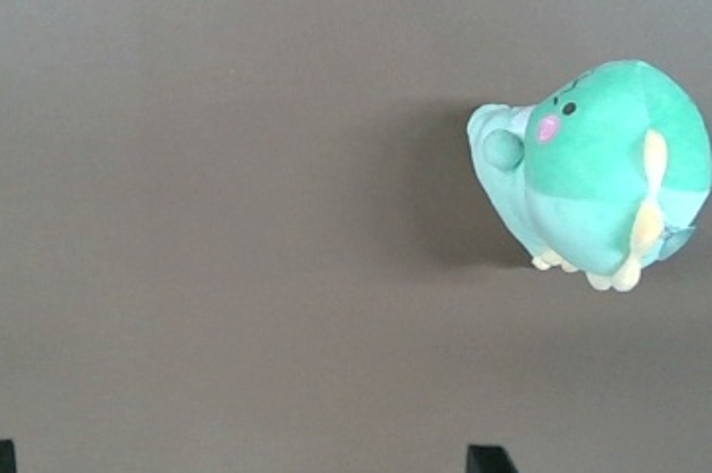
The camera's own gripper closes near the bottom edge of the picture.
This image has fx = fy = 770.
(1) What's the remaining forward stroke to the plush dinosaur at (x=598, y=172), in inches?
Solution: 10.3
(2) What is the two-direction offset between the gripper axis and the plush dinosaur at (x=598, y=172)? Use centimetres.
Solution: right: 17.9 / up: 3.7
